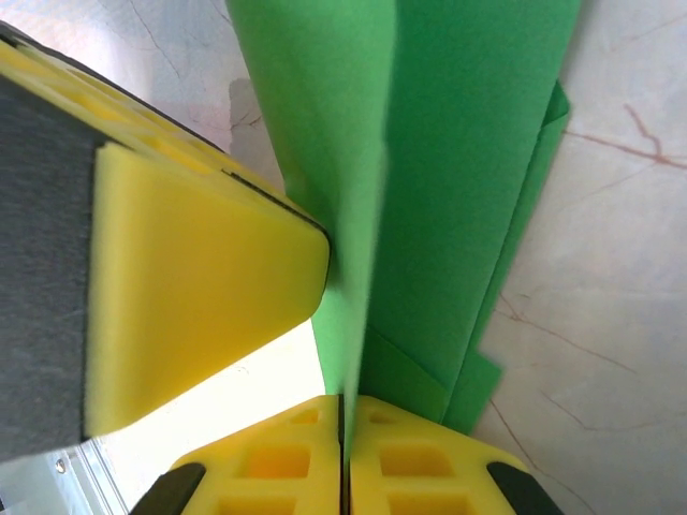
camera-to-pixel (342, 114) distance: 0.077 m
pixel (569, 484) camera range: 0.067 m
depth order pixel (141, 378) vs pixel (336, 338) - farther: pixel (336, 338)
